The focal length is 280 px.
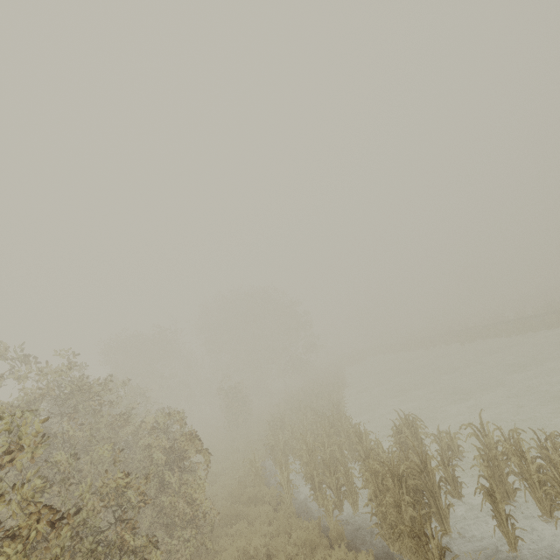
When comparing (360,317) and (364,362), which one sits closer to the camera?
(364,362)

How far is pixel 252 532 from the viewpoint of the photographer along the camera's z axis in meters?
8.41

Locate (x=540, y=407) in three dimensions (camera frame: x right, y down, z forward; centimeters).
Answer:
(1161, 568, 1249)

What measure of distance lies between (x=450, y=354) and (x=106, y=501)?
3425cm

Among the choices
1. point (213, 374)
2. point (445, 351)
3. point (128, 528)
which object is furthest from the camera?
point (213, 374)

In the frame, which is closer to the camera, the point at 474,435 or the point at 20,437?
the point at 20,437

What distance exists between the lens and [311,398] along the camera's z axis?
21047mm

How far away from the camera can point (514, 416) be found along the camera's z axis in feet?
40.6

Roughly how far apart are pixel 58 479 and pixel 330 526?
7.31m

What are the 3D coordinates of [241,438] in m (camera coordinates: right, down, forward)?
(-2.63, 10.73, 18.92)

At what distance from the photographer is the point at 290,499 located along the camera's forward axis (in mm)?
9500

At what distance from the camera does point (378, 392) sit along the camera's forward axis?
24.6 m

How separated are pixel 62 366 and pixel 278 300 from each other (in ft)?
109

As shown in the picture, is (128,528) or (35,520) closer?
(35,520)

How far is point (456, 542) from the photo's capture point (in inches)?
249

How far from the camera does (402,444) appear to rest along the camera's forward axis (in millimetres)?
10336

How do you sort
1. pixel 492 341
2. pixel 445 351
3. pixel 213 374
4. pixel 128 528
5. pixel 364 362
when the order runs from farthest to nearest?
pixel 364 362 → pixel 213 374 → pixel 445 351 → pixel 492 341 → pixel 128 528

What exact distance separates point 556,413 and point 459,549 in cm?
920

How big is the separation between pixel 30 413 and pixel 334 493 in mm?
8533

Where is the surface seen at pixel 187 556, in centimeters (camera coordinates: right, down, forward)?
(-232, 696, 704)
